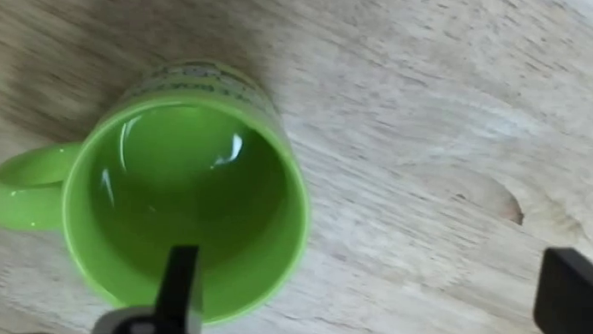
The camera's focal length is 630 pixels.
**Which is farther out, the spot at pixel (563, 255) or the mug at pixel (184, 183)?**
the mug at pixel (184, 183)

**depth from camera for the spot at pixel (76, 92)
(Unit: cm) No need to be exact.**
29 centimetres

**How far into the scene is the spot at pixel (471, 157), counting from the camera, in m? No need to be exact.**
0.32 metres

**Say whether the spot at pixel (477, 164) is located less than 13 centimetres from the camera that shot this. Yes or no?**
no

